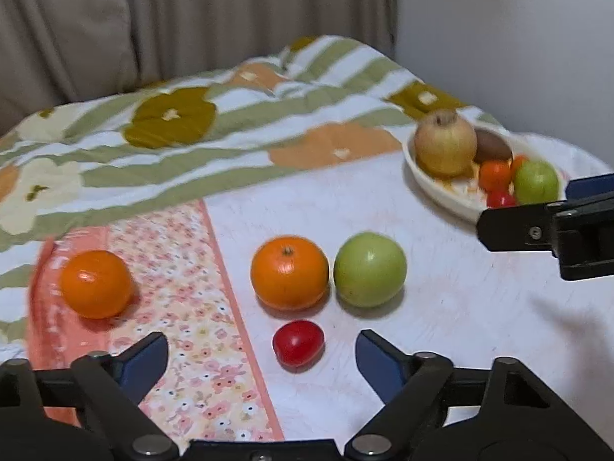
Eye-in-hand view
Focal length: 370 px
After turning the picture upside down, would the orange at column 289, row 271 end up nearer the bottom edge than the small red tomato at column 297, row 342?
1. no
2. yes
2. yes
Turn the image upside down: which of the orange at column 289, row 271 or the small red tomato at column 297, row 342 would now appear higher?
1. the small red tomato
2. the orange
1. the small red tomato
